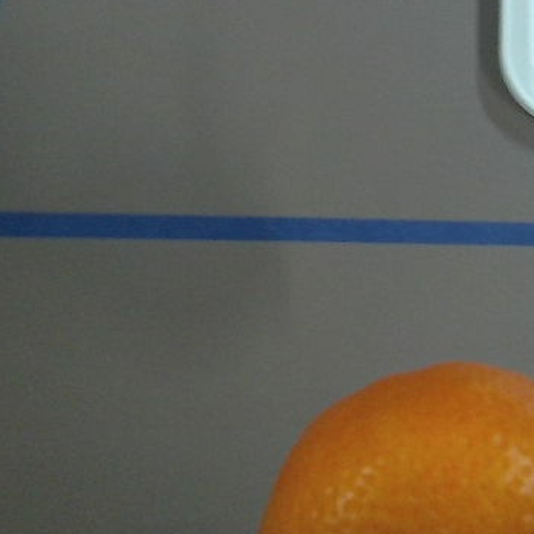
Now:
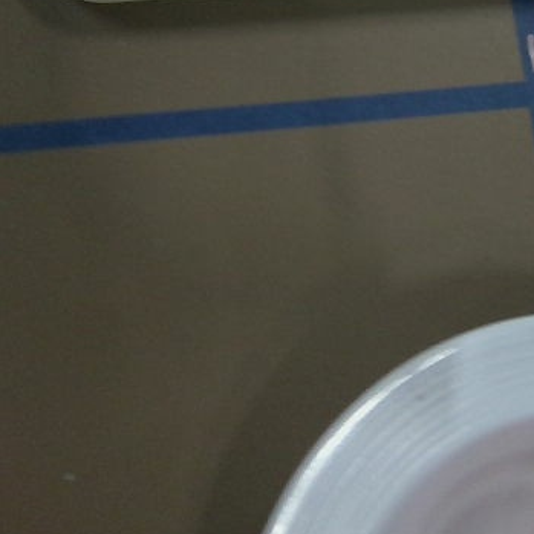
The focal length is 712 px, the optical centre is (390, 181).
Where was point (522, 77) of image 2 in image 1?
out of view
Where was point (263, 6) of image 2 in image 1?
out of view
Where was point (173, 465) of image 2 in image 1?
out of view
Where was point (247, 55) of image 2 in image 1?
out of view
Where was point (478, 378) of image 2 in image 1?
out of view
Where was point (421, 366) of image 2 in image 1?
out of view
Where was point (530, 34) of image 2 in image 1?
out of view
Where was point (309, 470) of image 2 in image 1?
out of view
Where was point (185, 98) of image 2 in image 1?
out of view
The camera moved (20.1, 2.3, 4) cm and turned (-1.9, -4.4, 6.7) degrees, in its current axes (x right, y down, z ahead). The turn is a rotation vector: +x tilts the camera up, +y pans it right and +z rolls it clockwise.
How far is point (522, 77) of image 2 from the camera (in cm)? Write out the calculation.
Match in image 1: out of view, so can't triangulate
Estimated depth ≈ 26.7 cm
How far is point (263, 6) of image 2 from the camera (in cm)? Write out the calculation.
Match in image 1: out of view, so can't triangulate
Estimated depth ≈ 26.9 cm
